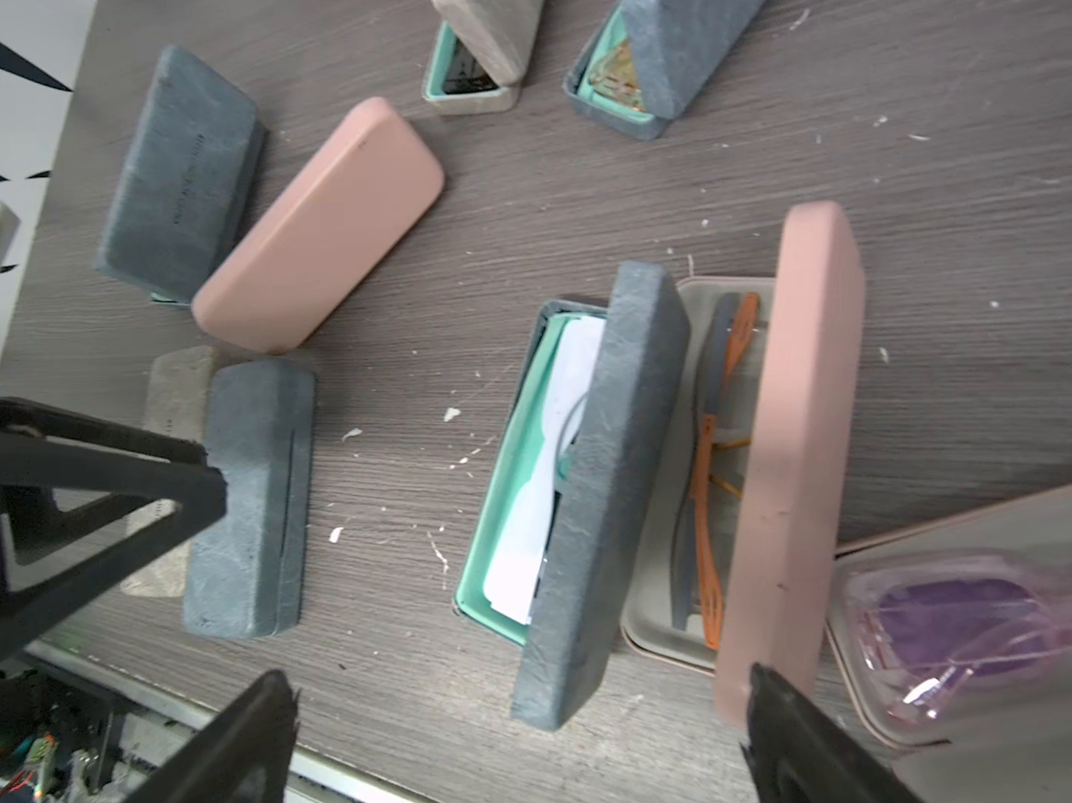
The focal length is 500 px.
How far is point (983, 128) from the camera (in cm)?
21.0
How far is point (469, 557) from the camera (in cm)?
25.3
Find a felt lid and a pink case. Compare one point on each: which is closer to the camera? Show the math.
Felt lid: pixel (597, 529), depth ≈ 16.6 cm
Pink case: pixel (366, 185), depth ≈ 27.1 cm
Comparison: 16.6 < 27.1
Closer: felt lid
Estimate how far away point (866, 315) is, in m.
0.215
